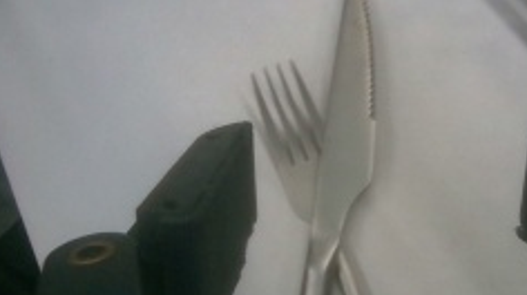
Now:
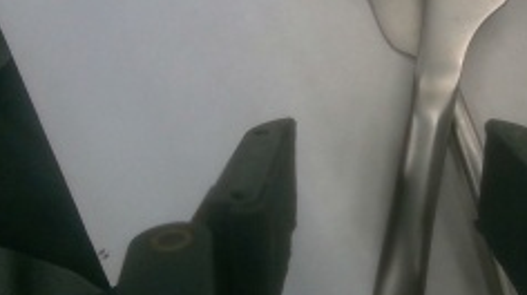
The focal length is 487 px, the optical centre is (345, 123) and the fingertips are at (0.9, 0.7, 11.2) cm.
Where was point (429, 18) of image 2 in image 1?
[321, 193]
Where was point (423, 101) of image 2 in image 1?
[316, 252]
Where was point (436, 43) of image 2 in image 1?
[326, 208]
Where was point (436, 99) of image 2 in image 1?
[324, 252]
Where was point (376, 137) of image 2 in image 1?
[286, 282]
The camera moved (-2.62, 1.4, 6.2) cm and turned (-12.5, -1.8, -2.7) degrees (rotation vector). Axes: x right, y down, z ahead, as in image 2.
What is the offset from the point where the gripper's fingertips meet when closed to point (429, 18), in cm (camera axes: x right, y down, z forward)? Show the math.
Match in image 1: (321, 193)
Lens distortion: small
With the camera's turn undone = (321, 193) rotated by (12.5, 1.8, 2.7) degrees = (336, 85)
Shift in x = 336 - 429 = -93 px
Pixels from centre = 336 - 345 = -9 px
Depth = (focal length × move right - pixels from centre × move ahead) / shift = (487 × (-2.62) - (-9) × 6.2) / (-93) = (-1275.94 - (-55.8)) / (-93) = -1220.14 / (-93) = 13.1 cm
Right of the camera = (x - centre x) × depth / focal length = (429 - 345) × 13.1 / 487 = 2.3 cm
Down from the camera = (y - centre y) × depth / focal length = (18 - 123) × 13.1 / 487 = -2.8 cm
From the fingertips = (right, down, depth) - fingertips = (2.3, -2.8, 13.1) - (0.9, 0.7, 11.2) = (1.4, -3.5, 1.9) cm
Would the fingertips close on that exact spot? no
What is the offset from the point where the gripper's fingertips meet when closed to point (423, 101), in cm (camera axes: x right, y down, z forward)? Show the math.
Match in image 1: (316, 252)
Lens distortion: small
With the camera's turn undone = (316, 252) rotated by (12.5, 1.8, 2.7) degrees = (329, 142)
Shift in x = 329 - 423 = -94 px
Pixels from centre = 329 - 345 = -16 px
Depth = (focal length × move right - pixels from centre × move ahead) / shift = (487 × (-2.62) - (-16) × 6.2) / (-94) = (-1275.94 - (-99.2)) / (-94) = -1176.74 / (-94) = 12.5 cm
Right of the camera = (x - centre x) × depth / focal length = (423 - 345) × 12.5 / 487 = 2.0 cm
Down from the camera = (y - centre y) × depth / focal length = (101 - 123) × 12.5 / 487 = -0.6 cm
From the fingertips = (right, down, depth) - fingertips = (2.0, -0.6, 12.5) - (0.9, 0.7, 11.2) = (1.1, -1.3, 1.3) cm
Would the fingertips close on that exact spot? no
